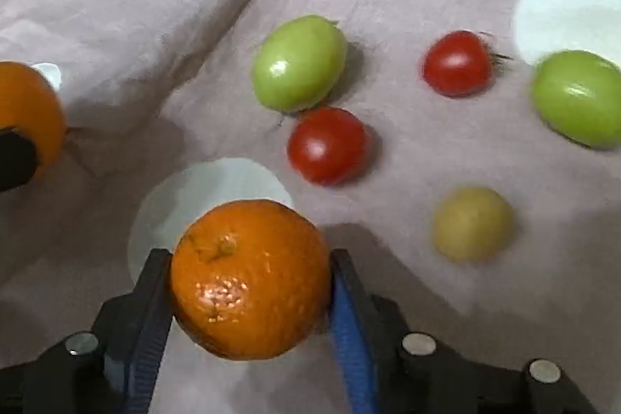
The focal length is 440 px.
**Question:** Give your best guess for how wide the red tomato at (328,145) is. A rough figure will do. Answer in a sentence.
**Answer:** Width-wise, the red tomato at (328,145) comes in at 3 centimeters.

**Question:** Which one is closer up, the red tomato at (328,145) or the smaller orange at (6,95)? Answer in a sentence.
**Answer:** Of the red tomato at (328,145) and the smaller orange at (6,95), nearest the camera position is the smaller orange.

